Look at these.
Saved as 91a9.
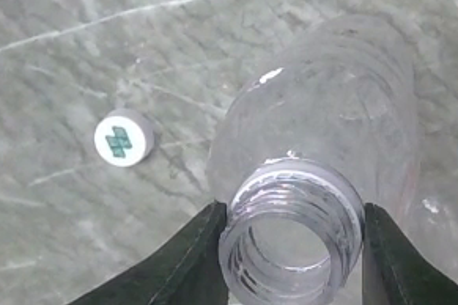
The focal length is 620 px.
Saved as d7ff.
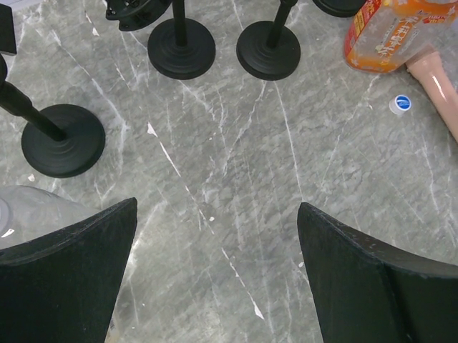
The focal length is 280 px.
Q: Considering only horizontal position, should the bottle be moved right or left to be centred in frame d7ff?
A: Left.
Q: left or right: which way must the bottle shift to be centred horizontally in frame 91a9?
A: Left.
